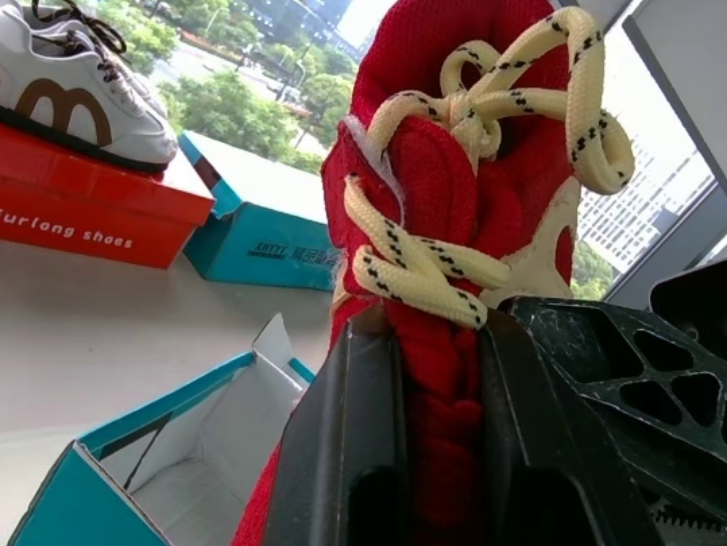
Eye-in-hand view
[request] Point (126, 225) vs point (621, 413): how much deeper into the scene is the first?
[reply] 13.2 inches
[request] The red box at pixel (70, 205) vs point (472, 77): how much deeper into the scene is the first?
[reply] 10.7 inches
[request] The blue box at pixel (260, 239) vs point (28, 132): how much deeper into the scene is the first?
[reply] 6.8 inches
